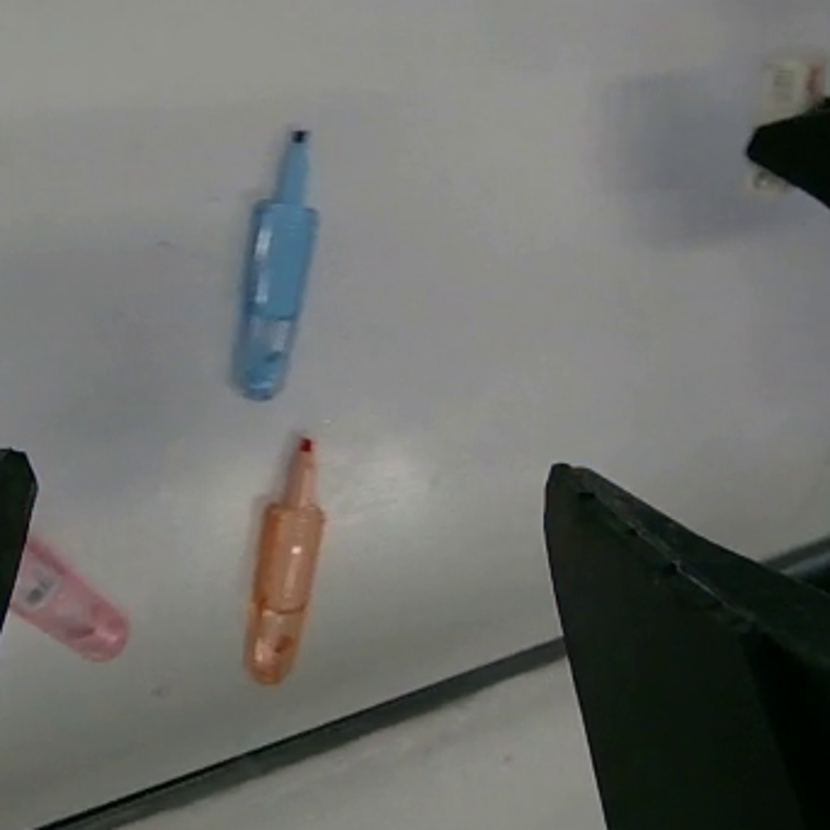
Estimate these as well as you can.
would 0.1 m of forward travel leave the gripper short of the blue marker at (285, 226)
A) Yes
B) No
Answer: A
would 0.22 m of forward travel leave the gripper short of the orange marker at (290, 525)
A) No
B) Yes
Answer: A
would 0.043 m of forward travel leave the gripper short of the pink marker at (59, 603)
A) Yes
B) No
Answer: A
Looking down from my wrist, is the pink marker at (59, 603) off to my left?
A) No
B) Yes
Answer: B
